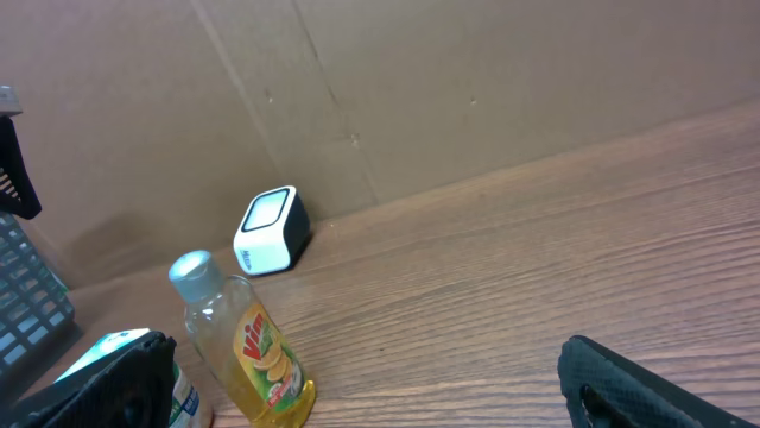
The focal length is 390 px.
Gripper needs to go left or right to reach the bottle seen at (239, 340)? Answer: left
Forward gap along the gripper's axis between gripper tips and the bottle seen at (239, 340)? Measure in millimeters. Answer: approx. 142 millimeters
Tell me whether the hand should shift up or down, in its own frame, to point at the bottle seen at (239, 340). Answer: down
